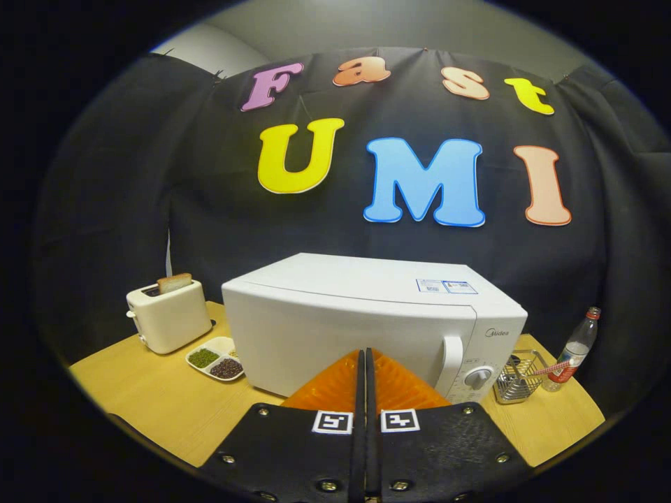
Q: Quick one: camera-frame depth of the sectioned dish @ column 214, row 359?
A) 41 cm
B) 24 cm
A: A
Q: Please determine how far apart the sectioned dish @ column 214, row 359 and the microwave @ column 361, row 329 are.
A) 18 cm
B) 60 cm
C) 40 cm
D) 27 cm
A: C
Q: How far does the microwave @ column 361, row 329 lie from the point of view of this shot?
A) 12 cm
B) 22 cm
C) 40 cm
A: B
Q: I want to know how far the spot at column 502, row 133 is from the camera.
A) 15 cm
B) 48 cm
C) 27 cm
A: B
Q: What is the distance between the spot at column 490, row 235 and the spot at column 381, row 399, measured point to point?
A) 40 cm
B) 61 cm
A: B
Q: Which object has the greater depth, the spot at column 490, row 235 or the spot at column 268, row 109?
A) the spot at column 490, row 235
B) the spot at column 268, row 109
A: B
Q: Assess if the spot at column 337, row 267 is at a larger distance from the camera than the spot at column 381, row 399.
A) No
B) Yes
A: B
